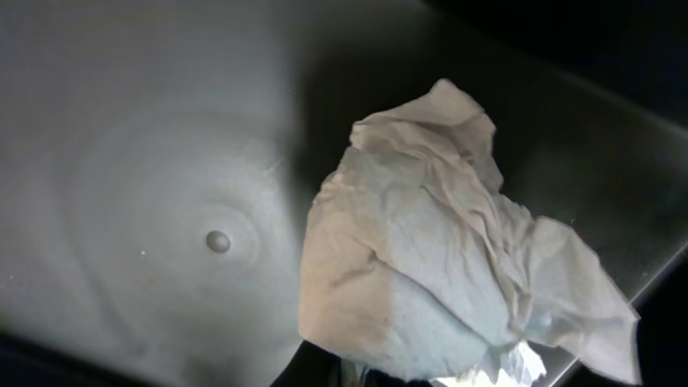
1. Camera-to-spot at <95, 348> range?
5.1 inches.
2. Which sits closer to the camera, the spot at <48, 307> or the spot at <489, 145>, in this frame?
The spot at <489, 145>.
3. Along the viewing direction, how far away is the spot at <294, 52>?
3.4 inches.
4. Camera distance of the spot at <226, 284>?
4.5 inches.
5. So how far is the spot at <642, 125> from the spot at <48, 307>?
7.5 inches.
